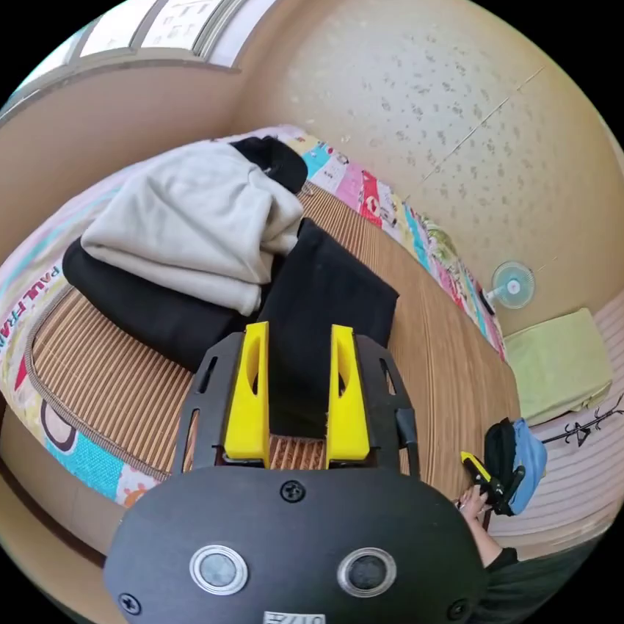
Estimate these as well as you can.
> The spot at <454, 208> is how far from the camera? No need to be exact.
132 cm
> farther from camera: the spot at <406, 355> than the spot at <448, 292>?
no
> Would you say the spot at <470, 357> or the spot at <470, 257> is farther from the camera?
the spot at <470, 257>
> When you look at this photo, can you tell me which of the two, the spot at <357, 213> or the spot at <458, 249>, is positioned farther away from the camera that took it?
the spot at <458, 249>
> The spot at <470, 257> is how far from the spot at <406, 355>? No need to be exact.
169 cm
